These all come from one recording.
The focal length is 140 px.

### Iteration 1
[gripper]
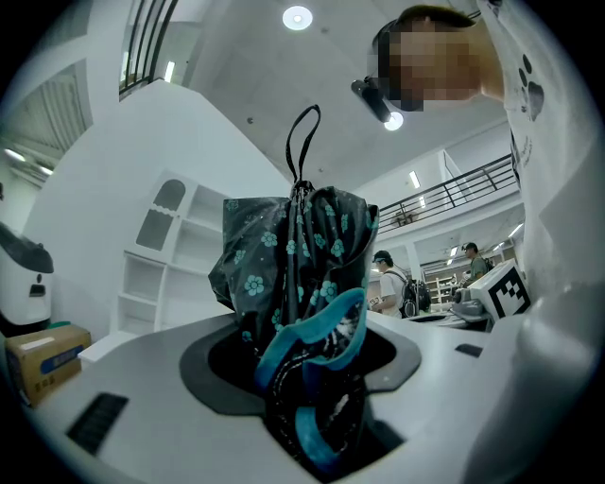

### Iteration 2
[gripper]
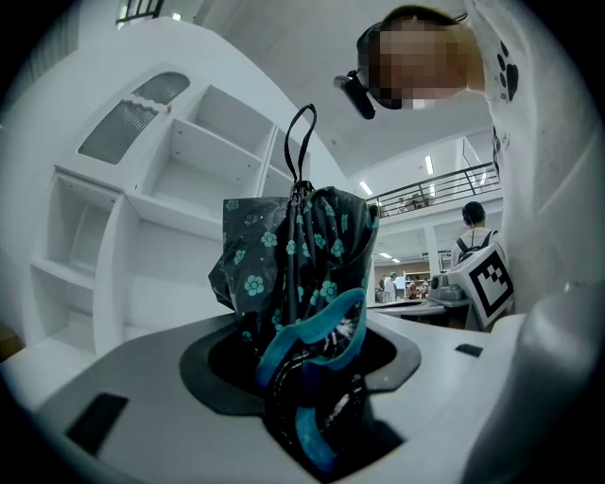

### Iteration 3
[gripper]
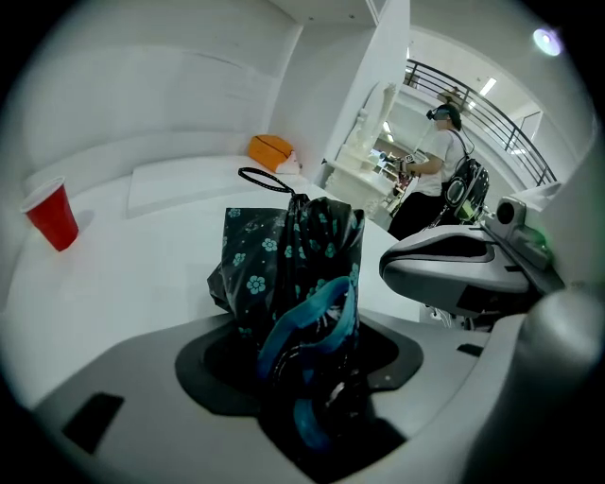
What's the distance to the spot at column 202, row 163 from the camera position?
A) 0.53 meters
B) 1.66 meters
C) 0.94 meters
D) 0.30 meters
D) 0.30 meters
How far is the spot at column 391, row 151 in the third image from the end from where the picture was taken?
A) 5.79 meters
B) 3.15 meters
B) 3.15 meters
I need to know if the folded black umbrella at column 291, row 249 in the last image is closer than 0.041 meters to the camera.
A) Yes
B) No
B) No
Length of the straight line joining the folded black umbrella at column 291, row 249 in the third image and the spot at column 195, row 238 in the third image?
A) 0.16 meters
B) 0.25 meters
A) 0.16 meters
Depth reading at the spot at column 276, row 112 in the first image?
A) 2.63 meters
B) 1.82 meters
A) 2.63 meters
